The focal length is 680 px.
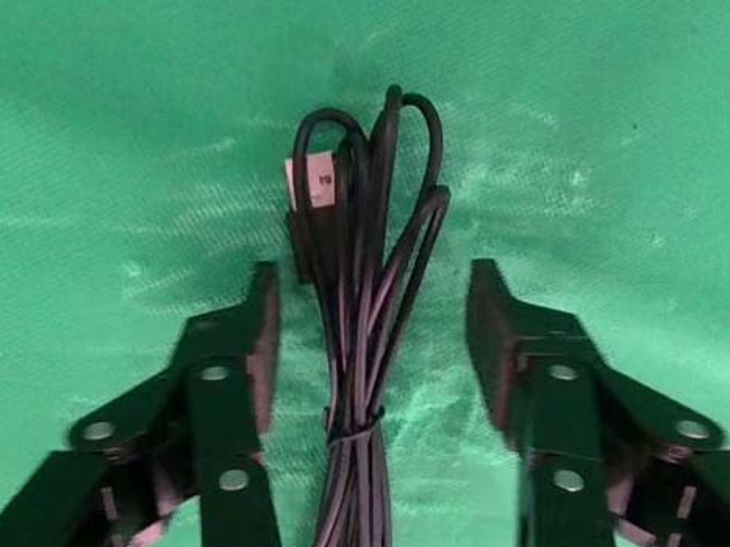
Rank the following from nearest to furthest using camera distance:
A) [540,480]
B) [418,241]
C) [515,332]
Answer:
[540,480] → [515,332] → [418,241]

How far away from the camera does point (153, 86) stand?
0.15 metres

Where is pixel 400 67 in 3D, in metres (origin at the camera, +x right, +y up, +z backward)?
(0.008, 0.047, -0.155)

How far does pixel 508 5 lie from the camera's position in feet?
0.51

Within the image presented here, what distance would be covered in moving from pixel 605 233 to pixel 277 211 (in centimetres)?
8.3

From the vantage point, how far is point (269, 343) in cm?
13.6

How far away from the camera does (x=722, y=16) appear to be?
0.17 metres

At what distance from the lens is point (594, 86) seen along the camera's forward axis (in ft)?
0.54

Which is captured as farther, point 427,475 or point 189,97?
point 427,475

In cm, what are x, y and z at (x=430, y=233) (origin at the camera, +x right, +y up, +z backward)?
(1.5, 0.9, -16.2)

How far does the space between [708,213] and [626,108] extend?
1.45 inches

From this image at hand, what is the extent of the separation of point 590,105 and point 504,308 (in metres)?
0.06

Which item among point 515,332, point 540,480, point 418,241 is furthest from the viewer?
point 418,241

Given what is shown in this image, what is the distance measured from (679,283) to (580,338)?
65 mm

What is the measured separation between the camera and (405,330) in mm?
169

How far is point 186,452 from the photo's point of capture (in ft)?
0.37

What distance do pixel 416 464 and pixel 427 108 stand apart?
0.306 feet

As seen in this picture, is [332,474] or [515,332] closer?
[515,332]

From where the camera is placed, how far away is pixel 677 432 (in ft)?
0.36

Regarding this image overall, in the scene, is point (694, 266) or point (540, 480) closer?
point (540, 480)

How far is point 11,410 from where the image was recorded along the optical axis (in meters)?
0.16

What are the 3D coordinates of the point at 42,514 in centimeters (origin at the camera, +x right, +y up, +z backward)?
(-4.2, -3.2, -8.7)

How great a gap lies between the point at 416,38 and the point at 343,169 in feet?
0.11
